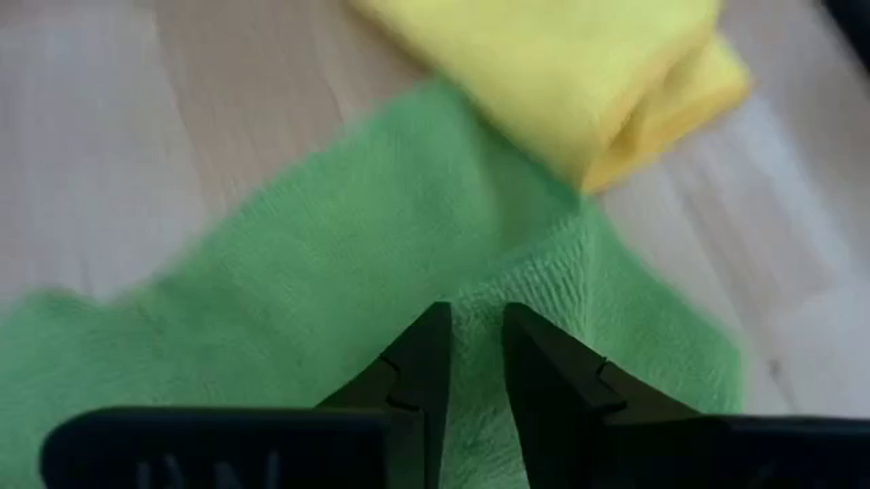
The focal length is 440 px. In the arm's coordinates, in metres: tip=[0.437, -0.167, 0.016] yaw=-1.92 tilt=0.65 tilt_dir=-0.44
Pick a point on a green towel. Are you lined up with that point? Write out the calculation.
Green towel: pixel (475, 294)
Spot straight below the gripper: (475, 329)
Gap right in the image ≈ 0.000 m
Gap up in the image ≈ 0.009 m
Image right, in the arm's axes = (cos(yaw), sin(yaw)) = (cos(-1.92), sin(-1.92)) = (-0.342, -0.940)
Image up, in the arm's axes = (-sin(yaw), cos(yaw)) = (0.940, -0.342)
Move = gap right × image right + gap up × image up = 0.000 × (-0.342, -0.940) + 0.009 × (0.940, -0.342) = (0.008, -0.003) m
Target = tip + move = (0.437, -0.167) + (0.008, -0.003) = (0.445, -0.170) m
Distance to move = √(0.008² + (-0.003)²) = 0.009 m
Lined up (within 0.02 m)? 0.009 < 0.02, so yes
